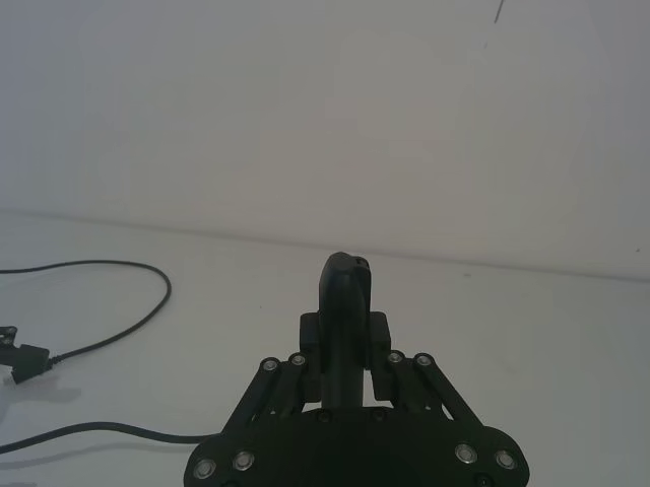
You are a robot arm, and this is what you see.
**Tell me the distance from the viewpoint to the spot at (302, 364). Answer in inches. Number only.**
5.8

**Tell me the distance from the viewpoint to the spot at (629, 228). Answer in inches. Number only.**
20.1

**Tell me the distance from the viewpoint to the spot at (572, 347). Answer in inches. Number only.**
16.1

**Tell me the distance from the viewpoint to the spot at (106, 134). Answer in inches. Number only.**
23.1

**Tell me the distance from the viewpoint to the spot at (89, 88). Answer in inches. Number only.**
22.0

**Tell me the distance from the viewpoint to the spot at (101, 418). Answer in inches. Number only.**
12.5

